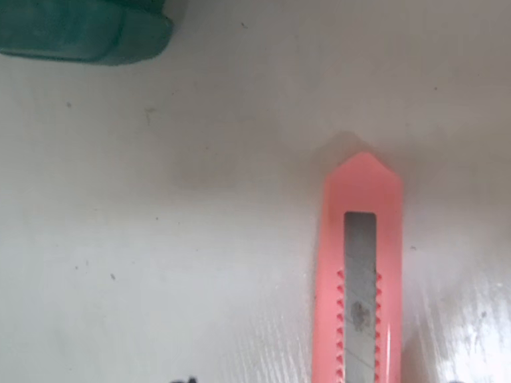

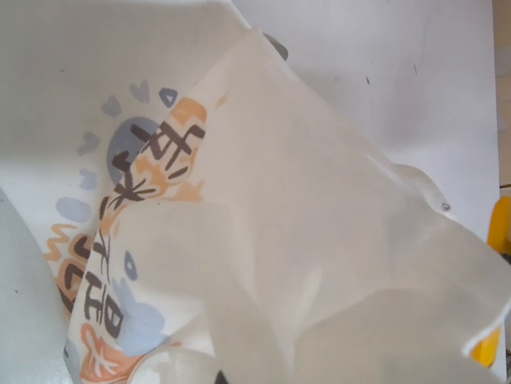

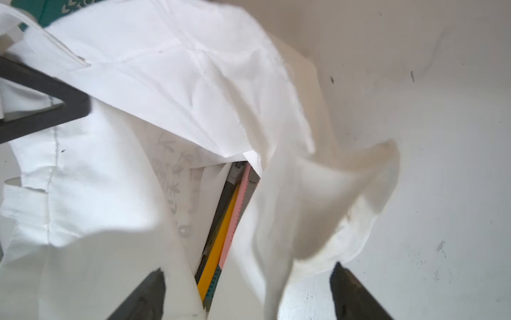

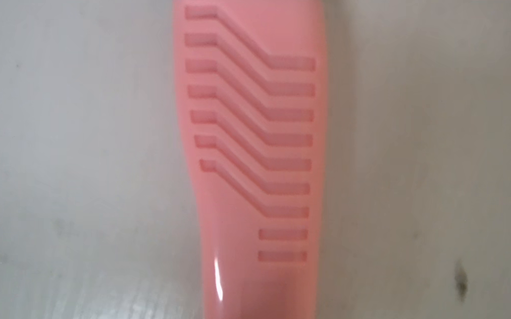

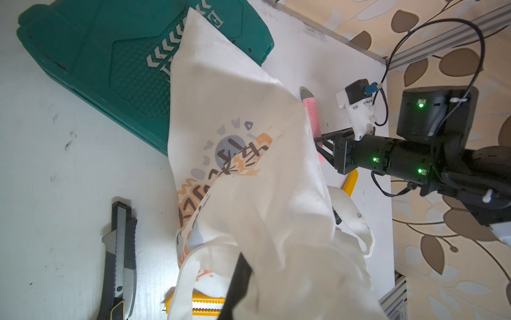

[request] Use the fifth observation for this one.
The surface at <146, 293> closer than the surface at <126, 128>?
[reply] no
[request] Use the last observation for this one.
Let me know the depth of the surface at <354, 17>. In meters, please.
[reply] 0.444
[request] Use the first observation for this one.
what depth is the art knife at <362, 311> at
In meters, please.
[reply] 0.142
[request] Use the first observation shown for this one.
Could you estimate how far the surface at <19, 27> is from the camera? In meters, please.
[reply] 0.099
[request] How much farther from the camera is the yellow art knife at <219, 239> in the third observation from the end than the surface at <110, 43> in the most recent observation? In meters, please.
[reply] 0.134
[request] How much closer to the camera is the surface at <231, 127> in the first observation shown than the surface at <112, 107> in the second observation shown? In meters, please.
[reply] 0.043
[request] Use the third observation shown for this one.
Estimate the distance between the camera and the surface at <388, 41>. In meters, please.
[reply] 0.326
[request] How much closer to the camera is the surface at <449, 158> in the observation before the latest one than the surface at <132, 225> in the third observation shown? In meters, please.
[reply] 0.106
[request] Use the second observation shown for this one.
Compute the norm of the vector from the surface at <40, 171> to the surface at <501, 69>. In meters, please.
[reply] 0.756
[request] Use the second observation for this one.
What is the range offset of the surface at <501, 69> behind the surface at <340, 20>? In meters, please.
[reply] 0.252
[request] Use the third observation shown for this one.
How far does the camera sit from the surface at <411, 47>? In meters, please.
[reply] 0.322
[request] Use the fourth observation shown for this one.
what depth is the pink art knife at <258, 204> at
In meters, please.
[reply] 0.075
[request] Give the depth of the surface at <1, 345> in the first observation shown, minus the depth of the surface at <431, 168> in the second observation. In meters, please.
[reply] -0.271
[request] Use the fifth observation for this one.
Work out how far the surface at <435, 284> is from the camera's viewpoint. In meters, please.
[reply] 0.573
